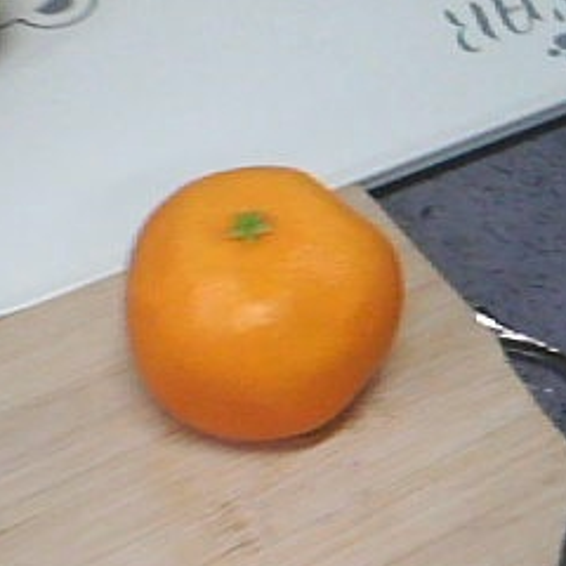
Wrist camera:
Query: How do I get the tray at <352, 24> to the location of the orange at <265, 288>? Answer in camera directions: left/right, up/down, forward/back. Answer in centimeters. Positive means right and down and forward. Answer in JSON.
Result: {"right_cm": -3.8, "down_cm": 11.9, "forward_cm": -17.5}
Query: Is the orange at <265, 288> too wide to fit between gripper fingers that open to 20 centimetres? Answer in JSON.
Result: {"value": false}
